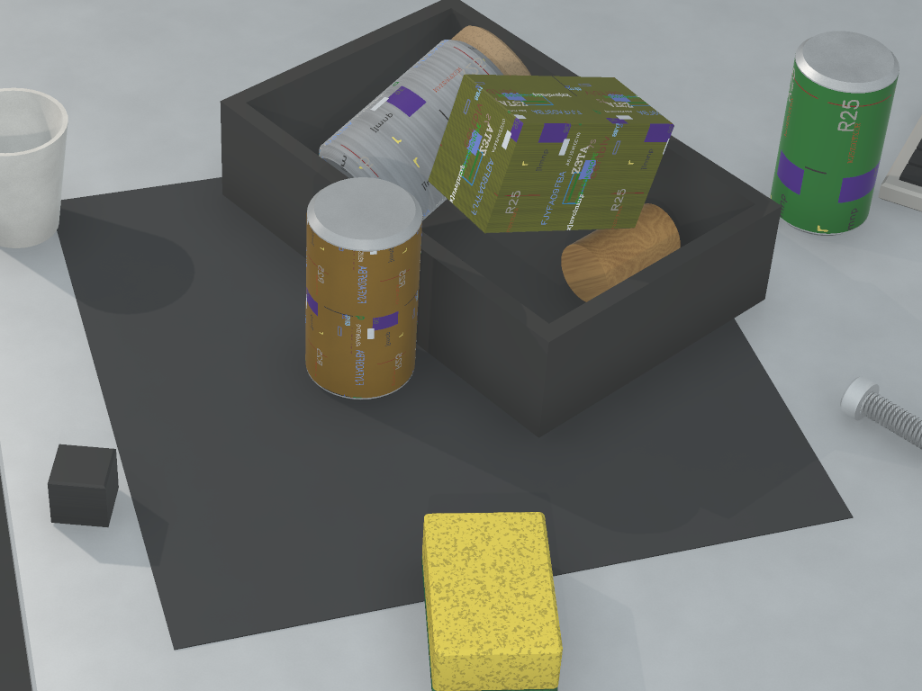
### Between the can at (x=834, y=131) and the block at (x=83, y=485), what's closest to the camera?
the block

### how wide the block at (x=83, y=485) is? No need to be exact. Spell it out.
four centimetres

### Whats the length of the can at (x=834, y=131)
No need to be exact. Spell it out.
thirteen centimetres

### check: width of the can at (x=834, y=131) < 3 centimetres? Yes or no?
no

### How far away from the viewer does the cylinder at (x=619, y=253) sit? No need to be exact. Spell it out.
one hundred forty-one centimetres

